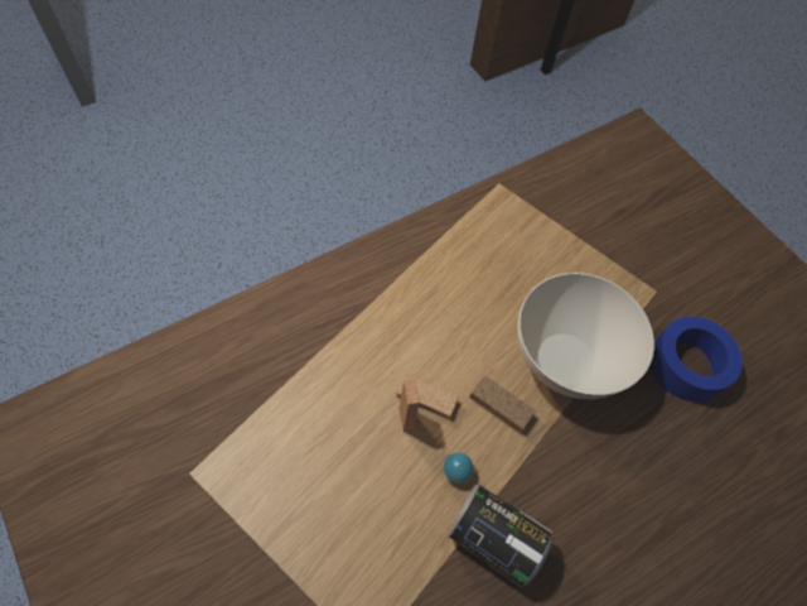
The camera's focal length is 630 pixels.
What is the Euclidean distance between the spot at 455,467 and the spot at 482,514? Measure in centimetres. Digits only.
8
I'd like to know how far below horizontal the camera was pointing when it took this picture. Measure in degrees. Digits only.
60
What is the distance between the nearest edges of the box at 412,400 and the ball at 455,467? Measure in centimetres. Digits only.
6
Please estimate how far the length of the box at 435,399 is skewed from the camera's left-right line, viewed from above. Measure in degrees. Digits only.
24
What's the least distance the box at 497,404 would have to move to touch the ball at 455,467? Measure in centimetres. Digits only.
8
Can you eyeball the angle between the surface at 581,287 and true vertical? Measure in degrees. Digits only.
17
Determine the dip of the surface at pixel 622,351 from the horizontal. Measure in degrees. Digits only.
58
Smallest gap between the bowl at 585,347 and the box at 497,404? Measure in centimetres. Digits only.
4
